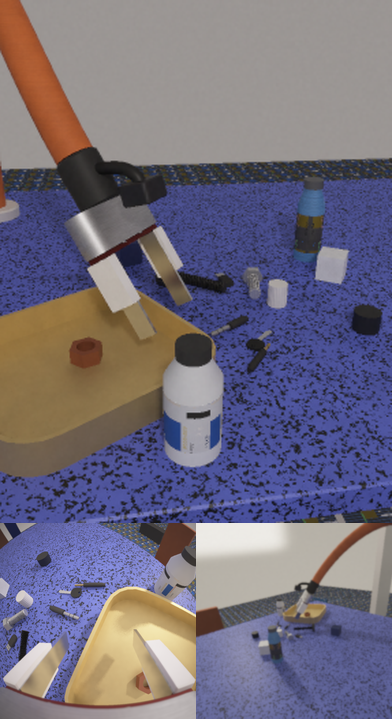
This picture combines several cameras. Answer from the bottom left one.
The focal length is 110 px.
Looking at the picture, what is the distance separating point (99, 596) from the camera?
19.4 cm

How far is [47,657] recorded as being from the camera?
8.4 cm

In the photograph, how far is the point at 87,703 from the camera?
0.454 ft

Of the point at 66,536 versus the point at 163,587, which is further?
the point at 66,536

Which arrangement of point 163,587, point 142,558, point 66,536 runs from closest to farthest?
point 163,587, point 142,558, point 66,536

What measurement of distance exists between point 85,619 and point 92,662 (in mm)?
70

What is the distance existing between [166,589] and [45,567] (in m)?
0.274

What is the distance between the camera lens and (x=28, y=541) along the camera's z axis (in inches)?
12.00

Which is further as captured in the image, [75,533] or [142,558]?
[75,533]

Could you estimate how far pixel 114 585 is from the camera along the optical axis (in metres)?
0.199

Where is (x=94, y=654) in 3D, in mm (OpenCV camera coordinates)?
(-6, 50, 162)

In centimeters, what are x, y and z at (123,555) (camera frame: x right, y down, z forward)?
(5.8, -15.8, 22.6)

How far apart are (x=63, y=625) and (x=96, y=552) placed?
7.55 inches

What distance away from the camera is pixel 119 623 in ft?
0.569

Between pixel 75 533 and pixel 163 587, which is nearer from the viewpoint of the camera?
pixel 163 587

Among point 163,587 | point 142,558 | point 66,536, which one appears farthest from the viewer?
point 66,536

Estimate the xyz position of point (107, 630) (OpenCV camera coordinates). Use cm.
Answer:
(1.5, 1.6, 17.1)

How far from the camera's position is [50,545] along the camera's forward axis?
265 millimetres

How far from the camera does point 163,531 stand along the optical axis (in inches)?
48.29

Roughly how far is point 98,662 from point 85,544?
28.5 cm

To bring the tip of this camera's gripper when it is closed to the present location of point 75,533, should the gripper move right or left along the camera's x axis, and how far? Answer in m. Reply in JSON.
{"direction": "left", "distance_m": 0.081}

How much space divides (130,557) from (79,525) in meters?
0.268

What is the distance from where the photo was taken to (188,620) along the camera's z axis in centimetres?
15.2

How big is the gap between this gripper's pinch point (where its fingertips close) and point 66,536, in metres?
0.343

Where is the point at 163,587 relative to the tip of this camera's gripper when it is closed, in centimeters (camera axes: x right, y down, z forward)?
(11.0, -8.0, 2.3)

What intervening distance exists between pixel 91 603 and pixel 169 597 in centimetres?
14.4
